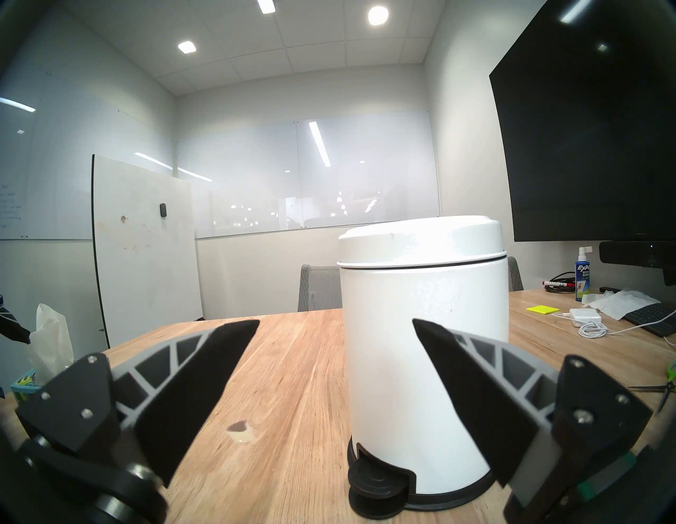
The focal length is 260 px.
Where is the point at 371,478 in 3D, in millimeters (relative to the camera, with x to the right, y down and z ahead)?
(34, 205, 207)

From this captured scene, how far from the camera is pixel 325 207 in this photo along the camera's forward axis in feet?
9.226

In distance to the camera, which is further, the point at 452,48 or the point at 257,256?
the point at 257,256

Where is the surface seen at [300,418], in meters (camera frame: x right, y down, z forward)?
(-0.050, 0.245, 0.366)

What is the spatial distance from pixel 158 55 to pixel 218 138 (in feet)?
3.568

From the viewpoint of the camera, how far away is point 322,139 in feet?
9.203

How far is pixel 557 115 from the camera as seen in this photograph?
2.765ft

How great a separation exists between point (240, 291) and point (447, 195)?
2.458m

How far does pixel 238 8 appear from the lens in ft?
5.743

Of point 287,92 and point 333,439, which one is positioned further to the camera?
point 287,92

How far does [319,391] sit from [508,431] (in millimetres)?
434

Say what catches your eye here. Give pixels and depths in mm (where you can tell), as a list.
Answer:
- white tissue (49, 330)
- spill (238, 427): 347 mm

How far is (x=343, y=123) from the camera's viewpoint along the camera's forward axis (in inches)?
109.69

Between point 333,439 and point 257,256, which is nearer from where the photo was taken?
point 333,439

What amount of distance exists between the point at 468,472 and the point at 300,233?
107.33 inches

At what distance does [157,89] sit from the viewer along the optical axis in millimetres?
2509

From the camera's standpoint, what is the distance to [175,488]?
0.221 meters

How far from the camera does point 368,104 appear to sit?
2.763 metres
